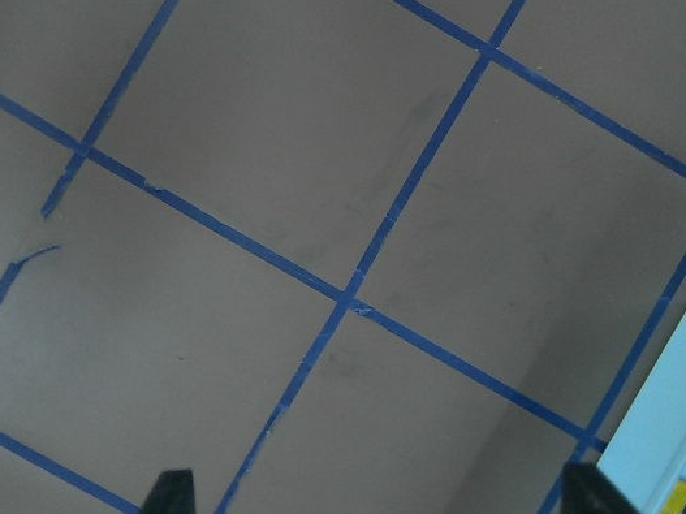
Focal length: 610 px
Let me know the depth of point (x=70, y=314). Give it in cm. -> It's roughly 49.3 cm from the lens.
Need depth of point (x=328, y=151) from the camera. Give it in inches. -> Around 19.8 in.
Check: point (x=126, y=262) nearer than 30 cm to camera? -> no
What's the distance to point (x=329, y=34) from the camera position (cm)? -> 49.9 cm from the camera.
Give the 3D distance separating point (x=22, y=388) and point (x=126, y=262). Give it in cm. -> Around 13.5 cm.
